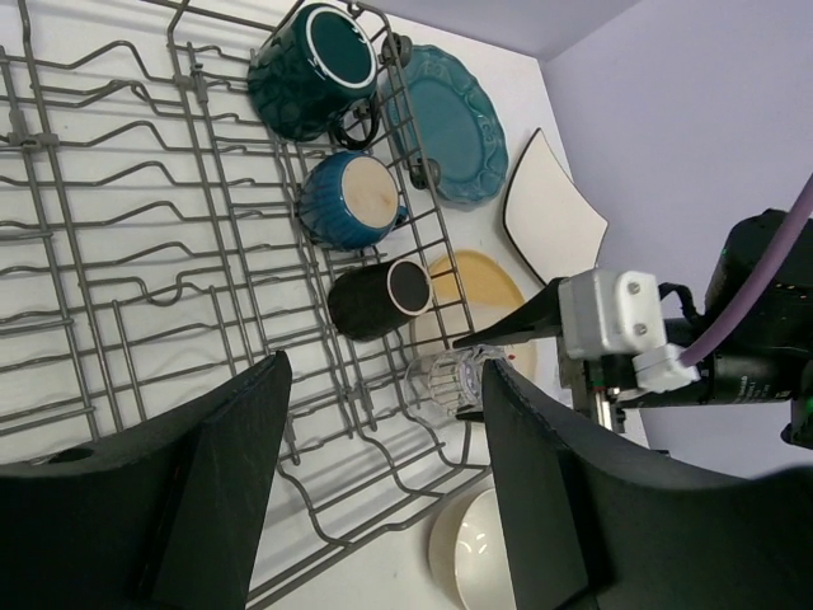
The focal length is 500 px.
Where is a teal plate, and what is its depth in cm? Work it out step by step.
Position in the image: (459, 123)
Endpoints: (437, 49), (481, 202)
Span in pixels = √((481 − 437)² + (202 − 49)²) = 159 px
Actual span ≈ 19.9 cm
Distance from the camera = focal length × actual span / span in pixels = 500 × 19.9 / 159 = 62.6 cm
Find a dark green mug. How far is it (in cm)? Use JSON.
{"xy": [311, 73], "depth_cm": 39.2}
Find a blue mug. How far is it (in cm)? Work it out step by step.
Position in the image: (348, 210)
Endpoints: (302, 225), (393, 180)
Span in pixels = √((393 − 302)² + (225 − 180)²) = 102 px
Actual span ≈ 9.0 cm
Distance from the camera = focal length × actual span / span in pixels = 500 × 9.0 / 102 = 44.1 cm
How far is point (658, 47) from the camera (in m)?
0.744
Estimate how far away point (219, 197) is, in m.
0.410
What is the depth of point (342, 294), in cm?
43.8
